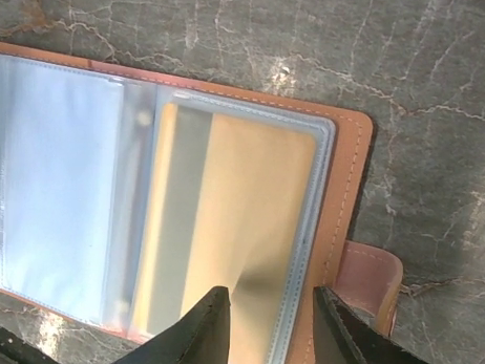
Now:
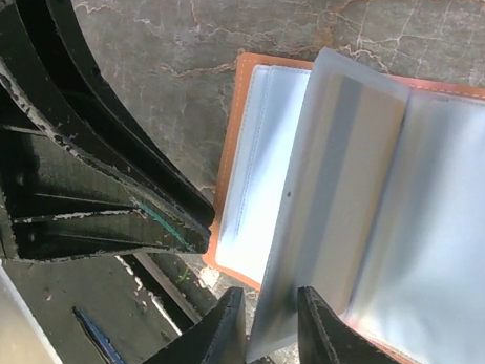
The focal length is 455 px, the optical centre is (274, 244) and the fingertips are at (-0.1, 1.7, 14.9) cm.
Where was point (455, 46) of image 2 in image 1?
[164, 9]
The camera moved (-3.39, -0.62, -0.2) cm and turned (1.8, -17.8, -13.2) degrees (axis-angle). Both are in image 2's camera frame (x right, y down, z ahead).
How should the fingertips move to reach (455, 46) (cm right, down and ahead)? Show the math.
Same point in image 1: (164, 9)
Lens distortion: small
Without the rotation = (164, 9) rotated by (-1.8, 17.8, 13.2) degrees = (360, 26)
Disparity in x = 360 - 455 = -95 px
Pixels from centre = 360 - 274 = 86 px
Depth = (focal length · move right - pixels from centre · move ahead) / disparity = (455 · (-3.39) - 86 · (-0.2)) / (-95) = (-1542.45 - (-17.2)) / (-95) = -1525.25 / (-95) = 16.1 cm
Right of the camera = (x - centre x) · depth / focal length = (455 - 274) · 16.1 / 455 = 6.4 cm
Down from the camera = (y - centre y) · depth / focal length = (46 - 244) · 16.1 / 455 = -7.0 cm
Offset = (right, down, depth) - fingertips = (6.4, -7.0, 16.1) - (-0.1, 1.7, 14.9) = (6.5, -8.7, 1.2) cm
Would closing now pinch that exact spot? no
